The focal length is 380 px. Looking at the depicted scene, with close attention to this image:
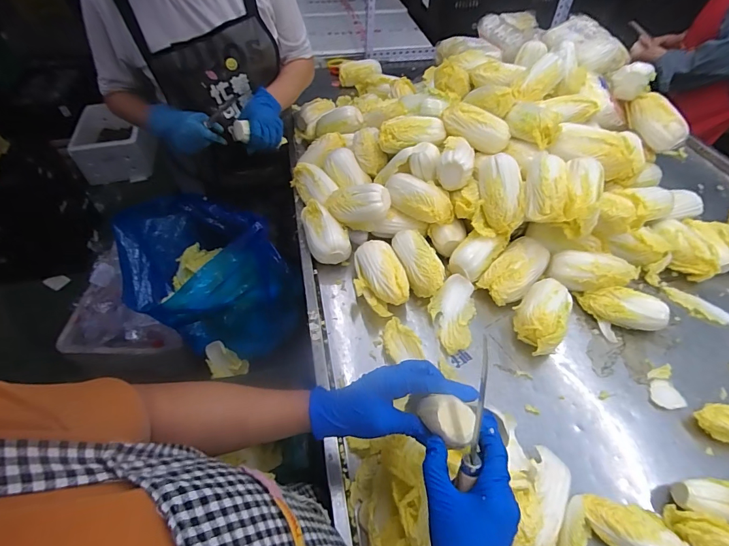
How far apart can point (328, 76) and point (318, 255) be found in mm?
962

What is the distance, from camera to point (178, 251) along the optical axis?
3.385ft

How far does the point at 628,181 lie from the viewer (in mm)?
851

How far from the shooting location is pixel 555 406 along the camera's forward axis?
22.97 inches

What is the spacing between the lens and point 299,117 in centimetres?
108.1

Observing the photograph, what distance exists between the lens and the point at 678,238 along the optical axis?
0.744 metres

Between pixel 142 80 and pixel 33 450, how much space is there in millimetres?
954

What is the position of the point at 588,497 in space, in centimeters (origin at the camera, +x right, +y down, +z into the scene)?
(28.5, 28.7, 48.4)

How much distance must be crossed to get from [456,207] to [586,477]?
48.1 centimetres

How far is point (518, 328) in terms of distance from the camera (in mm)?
631

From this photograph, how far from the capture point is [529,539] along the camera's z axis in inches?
17.04

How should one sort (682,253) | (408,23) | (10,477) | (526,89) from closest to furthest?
(10,477) → (682,253) → (526,89) → (408,23)

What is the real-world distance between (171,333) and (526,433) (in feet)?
3.716

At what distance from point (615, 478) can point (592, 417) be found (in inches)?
3.23

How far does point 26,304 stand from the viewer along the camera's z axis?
1.872 metres

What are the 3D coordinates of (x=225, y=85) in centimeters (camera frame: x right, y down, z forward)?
(-30.0, -40.6, 81.9)

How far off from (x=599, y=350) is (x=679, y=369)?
123mm

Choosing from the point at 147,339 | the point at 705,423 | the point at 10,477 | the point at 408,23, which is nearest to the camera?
the point at 10,477

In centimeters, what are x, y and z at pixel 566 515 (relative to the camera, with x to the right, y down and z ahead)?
(25.0, 30.1, 47.0)

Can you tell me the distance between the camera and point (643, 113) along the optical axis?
880 millimetres

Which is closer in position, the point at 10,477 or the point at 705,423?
the point at 10,477
